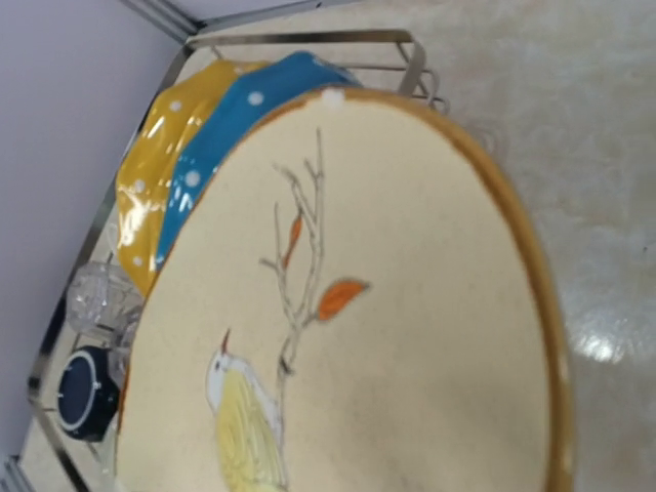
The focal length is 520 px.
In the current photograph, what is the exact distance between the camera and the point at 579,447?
272mm

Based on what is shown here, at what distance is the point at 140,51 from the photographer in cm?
76.9

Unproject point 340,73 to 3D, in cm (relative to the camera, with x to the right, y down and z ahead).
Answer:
(1.0, -9.7, 28.4)

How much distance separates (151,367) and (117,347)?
0.700 feet

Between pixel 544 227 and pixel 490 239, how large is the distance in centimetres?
28.4

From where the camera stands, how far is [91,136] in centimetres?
73.5

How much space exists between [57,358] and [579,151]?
0.698m

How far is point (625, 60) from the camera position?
1.077 feet

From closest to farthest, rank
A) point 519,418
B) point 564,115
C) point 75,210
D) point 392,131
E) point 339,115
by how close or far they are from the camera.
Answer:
1. point 519,418
2. point 392,131
3. point 339,115
4. point 564,115
5. point 75,210

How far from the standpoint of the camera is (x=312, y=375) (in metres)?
0.127

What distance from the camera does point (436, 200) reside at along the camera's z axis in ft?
0.295

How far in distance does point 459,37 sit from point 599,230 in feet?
0.719

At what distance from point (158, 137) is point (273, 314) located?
17.6cm

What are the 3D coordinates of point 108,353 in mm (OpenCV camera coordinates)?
(-184, 91, 424)

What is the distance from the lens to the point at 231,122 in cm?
24.4

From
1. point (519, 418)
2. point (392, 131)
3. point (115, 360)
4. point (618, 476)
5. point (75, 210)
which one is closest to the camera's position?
point (519, 418)

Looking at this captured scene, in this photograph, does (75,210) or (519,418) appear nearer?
(519,418)

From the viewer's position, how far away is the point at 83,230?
75.1 centimetres

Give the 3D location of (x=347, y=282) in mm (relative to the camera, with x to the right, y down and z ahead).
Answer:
(6, 8, 120)

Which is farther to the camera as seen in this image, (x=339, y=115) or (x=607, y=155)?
(x=607, y=155)

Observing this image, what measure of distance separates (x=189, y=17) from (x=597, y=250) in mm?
726

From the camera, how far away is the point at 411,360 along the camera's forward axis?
3.65 inches

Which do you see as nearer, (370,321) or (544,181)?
(370,321)
